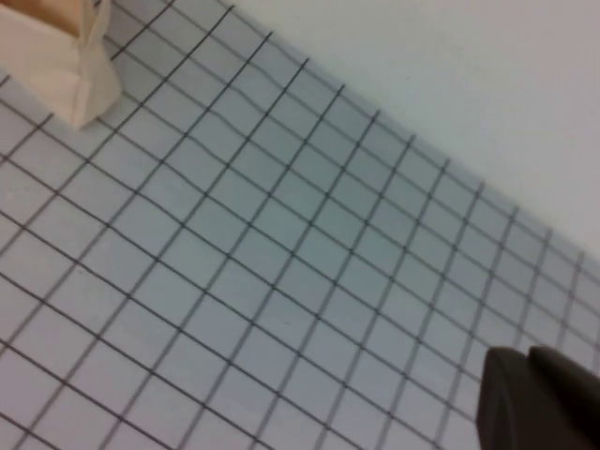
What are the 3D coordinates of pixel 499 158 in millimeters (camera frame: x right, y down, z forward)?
(236, -92, 671)

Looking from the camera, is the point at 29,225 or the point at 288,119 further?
the point at 288,119

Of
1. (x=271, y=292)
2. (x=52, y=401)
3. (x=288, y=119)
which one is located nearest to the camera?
(x=52, y=401)

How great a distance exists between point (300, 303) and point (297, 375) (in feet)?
0.223

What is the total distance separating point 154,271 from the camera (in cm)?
49.8

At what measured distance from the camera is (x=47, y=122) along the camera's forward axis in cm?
50.7

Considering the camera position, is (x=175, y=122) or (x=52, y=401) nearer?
(x=52, y=401)

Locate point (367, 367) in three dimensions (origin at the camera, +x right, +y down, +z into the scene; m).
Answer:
(0.066, 0.123, 0.539)

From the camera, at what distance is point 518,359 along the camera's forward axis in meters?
0.108

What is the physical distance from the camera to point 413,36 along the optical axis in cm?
60.0

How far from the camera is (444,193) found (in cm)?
66.4

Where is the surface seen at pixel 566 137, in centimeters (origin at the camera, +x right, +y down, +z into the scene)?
(28.9, -10.8, 61.8)

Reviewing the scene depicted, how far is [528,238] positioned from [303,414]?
0.365 meters

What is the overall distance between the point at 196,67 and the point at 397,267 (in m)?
0.296

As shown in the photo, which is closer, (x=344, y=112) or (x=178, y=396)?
(x=178, y=396)

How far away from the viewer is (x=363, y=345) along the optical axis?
1.792 feet

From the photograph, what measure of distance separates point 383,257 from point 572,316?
0.246 m

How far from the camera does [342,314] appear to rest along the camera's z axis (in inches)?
21.69

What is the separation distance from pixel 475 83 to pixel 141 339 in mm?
429

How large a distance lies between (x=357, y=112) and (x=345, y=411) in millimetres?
337

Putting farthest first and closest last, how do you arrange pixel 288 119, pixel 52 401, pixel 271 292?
1. pixel 288 119
2. pixel 271 292
3. pixel 52 401

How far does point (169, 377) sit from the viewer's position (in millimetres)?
467

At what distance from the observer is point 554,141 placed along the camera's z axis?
0.626 metres
